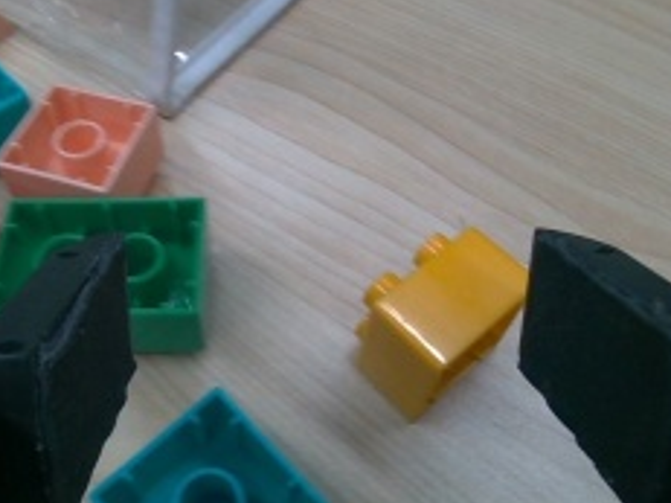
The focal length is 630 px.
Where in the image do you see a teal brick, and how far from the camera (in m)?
[210, 501], 0.125 m

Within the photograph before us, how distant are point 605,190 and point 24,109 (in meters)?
0.168

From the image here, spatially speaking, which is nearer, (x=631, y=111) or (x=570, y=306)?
(x=570, y=306)

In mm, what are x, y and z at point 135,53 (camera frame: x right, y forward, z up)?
(-69, 208, 68)

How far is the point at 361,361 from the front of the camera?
5.99 inches

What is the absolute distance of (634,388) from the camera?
3.06 inches

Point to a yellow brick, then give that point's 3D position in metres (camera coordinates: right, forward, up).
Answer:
(442,318), at (0.021, 0.129, -0.013)

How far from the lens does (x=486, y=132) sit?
202 mm

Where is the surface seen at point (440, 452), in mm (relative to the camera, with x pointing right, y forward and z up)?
(23, 147, -45)

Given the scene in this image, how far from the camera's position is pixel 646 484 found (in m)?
0.076

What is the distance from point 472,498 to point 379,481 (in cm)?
2.0

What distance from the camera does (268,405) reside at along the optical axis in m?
0.148

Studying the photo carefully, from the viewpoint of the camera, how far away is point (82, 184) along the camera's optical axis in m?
0.146

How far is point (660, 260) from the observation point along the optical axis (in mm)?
182

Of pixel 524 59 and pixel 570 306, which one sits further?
pixel 524 59

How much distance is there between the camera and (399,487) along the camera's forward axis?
142 mm

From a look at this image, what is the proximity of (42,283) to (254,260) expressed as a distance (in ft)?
0.301

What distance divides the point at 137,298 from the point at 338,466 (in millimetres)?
59

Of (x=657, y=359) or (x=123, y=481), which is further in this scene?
(x=123, y=481)
